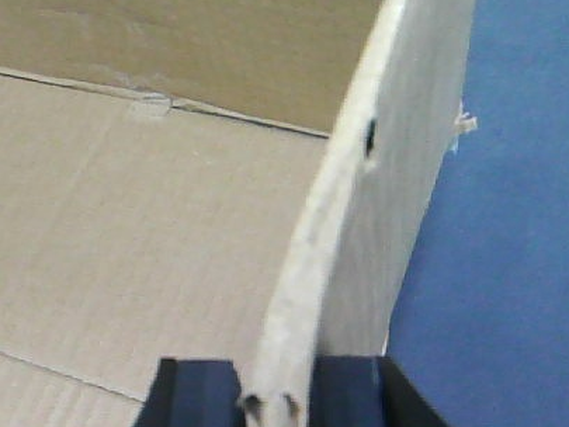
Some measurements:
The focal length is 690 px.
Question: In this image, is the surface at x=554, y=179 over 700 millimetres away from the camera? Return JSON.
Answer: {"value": false}

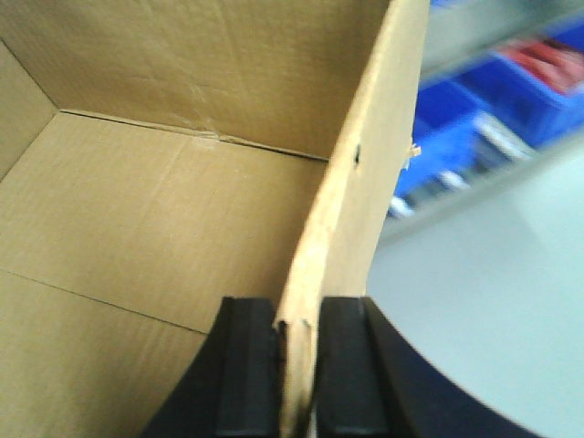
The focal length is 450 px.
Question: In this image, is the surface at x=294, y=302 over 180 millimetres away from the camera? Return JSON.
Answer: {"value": false}

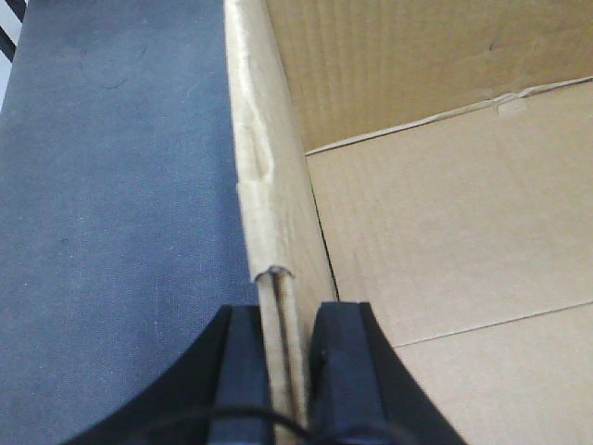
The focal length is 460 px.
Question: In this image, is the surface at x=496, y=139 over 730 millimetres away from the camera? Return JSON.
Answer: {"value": false}

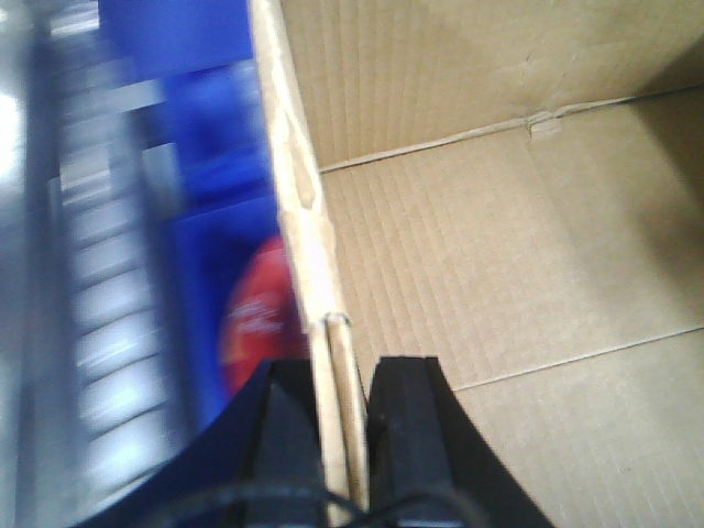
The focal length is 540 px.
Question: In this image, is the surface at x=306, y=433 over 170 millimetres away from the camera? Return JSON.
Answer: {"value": false}

